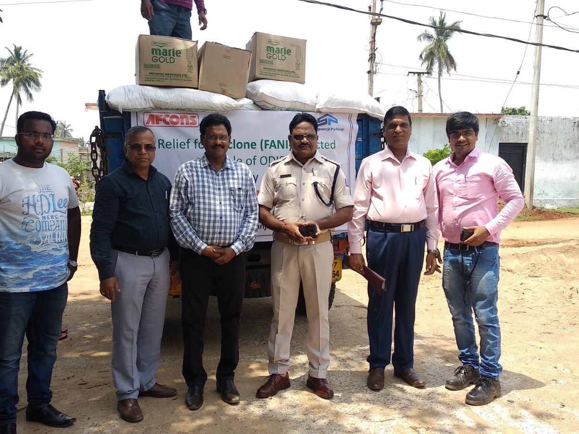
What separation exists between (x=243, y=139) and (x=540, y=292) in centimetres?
440

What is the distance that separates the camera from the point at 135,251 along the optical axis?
307 centimetres

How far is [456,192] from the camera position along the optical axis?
136 inches

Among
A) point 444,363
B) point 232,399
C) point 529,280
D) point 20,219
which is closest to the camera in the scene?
point 20,219

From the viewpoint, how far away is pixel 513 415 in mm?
3076

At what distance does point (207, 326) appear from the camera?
5.01 m

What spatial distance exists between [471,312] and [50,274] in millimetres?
2735

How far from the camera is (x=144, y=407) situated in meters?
3.29

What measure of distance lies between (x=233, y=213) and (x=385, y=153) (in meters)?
1.16

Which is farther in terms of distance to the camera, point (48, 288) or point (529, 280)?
point (529, 280)

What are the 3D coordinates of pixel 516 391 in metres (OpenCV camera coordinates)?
(1.58, 1.22, 3.42)

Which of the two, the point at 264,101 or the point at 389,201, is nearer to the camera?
the point at 389,201

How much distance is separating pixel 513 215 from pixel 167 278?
2.34m

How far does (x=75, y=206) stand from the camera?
3.14m

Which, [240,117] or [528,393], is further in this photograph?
[240,117]

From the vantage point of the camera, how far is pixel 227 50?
13.9 ft

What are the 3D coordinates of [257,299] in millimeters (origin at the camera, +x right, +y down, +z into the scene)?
(-380, 1006, 6129)

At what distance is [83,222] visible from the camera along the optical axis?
45.7 feet

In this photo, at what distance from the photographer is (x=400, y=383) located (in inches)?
142

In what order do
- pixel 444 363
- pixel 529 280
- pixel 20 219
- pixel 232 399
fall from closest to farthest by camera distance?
pixel 20 219 → pixel 232 399 → pixel 444 363 → pixel 529 280

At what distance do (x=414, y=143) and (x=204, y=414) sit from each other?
14737 millimetres

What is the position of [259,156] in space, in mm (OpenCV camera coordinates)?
(-260, -528, 4391)

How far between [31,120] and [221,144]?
1.07 metres
